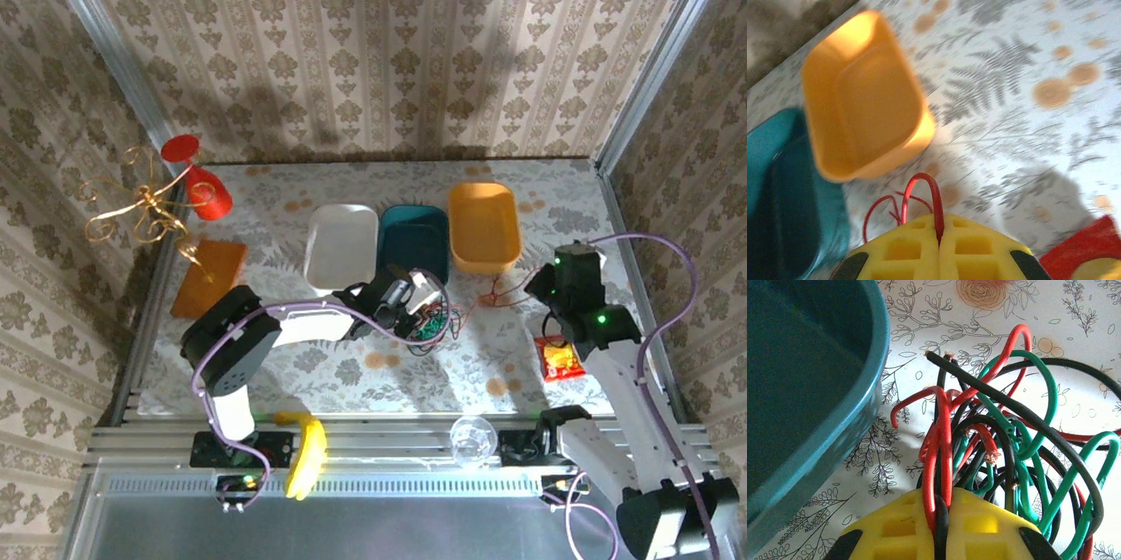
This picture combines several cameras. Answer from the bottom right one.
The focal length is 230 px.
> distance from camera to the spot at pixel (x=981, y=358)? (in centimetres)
Close to 15.6 cm.
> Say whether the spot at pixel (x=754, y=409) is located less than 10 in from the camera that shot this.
Yes
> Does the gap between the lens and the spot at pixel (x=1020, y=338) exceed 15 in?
No
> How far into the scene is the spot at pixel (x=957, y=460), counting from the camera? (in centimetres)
Its depth is about 9.9 cm.
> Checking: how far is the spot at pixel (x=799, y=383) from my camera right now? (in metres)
About 0.138 m.
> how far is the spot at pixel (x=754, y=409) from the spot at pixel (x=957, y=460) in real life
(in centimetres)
About 12.1 cm, straight-line.
